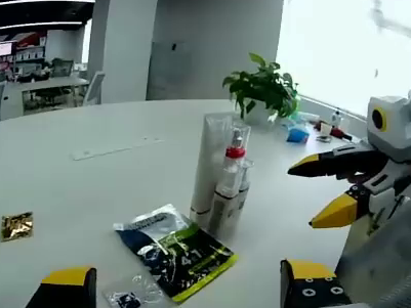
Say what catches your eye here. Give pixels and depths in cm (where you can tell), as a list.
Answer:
- small clear packet (125, 300)
- potted plant (263, 88): 98.2 cm
- gold wrapper (16, 224): 24.0 cm

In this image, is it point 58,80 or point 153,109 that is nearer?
point 153,109

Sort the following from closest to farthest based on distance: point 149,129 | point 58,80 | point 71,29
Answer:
point 149,129
point 58,80
point 71,29

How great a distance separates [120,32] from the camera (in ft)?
7.859

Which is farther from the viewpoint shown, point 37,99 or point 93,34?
point 37,99

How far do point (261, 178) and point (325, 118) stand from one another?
203.5 centimetres

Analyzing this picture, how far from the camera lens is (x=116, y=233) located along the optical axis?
0.970 feet

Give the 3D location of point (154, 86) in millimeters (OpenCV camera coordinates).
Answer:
(-922, -1253, 3782)

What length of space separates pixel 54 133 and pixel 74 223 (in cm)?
47.2

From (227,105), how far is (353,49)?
1704 mm

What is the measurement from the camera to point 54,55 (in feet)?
14.507

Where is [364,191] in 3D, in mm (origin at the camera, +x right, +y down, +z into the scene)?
(160, 35, 171)

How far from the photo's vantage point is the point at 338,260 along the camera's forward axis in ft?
0.982

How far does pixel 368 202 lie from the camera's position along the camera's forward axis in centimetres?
16.3

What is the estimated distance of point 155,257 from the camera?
0.266m

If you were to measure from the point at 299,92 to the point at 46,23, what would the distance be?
625.4 centimetres

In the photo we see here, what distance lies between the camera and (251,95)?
102.3cm

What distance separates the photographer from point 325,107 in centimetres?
210.5
